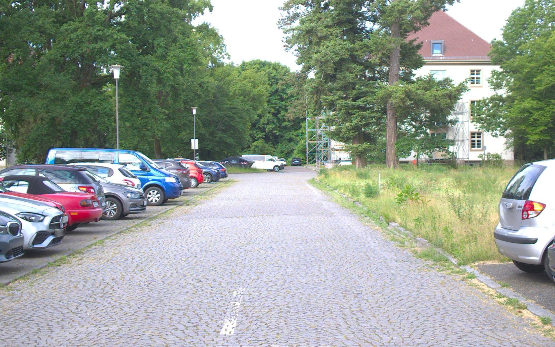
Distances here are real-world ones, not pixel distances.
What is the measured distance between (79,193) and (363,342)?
44.3ft

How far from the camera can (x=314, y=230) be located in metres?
20.4

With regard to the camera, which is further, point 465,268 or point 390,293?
point 465,268

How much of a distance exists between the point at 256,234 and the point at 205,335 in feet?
35.6

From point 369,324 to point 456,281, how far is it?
3.75 metres

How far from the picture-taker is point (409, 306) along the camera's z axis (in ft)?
33.5

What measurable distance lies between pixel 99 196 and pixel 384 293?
1084 cm

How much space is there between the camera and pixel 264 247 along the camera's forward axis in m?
16.6

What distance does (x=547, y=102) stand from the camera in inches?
3097

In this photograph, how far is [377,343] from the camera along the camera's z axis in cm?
813

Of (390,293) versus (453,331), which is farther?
(390,293)

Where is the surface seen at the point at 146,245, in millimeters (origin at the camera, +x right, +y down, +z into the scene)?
(-2330, 1348, 17835)

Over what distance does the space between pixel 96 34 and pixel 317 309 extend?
2857 inches

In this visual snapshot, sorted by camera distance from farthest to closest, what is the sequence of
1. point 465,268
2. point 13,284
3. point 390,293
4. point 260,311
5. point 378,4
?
point 378,4 → point 465,268 → point 13,284 → point 390,293 → point 260,311

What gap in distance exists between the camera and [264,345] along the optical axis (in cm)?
801

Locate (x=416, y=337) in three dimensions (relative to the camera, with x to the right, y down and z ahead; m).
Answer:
(1.19, 1.41, 8.40)

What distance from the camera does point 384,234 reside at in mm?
19905

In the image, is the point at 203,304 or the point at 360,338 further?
the point at 203,304

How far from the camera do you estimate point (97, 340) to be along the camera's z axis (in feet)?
27.7

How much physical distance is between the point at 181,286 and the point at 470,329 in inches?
156

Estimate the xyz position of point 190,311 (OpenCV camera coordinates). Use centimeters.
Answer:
(-86, 141, 997)

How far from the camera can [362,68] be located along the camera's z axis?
74.3 metres

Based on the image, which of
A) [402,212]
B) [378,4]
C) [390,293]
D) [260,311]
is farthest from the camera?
[378,4]
